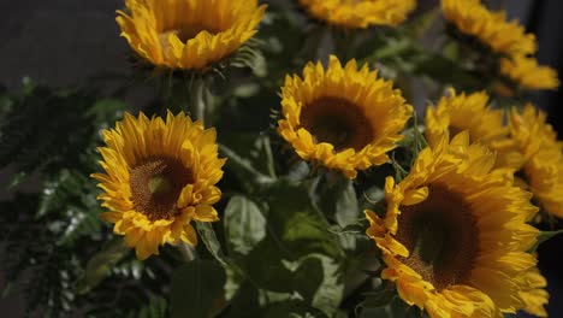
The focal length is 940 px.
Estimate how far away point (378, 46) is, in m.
0.99
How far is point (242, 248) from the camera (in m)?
0.77
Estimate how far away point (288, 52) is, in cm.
96.9
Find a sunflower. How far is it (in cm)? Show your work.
Location: (159, 180)
Opposite edges: (146, 258), (169, 112)
Size in the image = sqrt((169 - 146)^2 + (258 - 112)^2) = 148 px
True size: about 10.4 cm
Distance from the camera = focal length * true size / size in the image = 940 * 10.4 / 148 = 66.1 cm
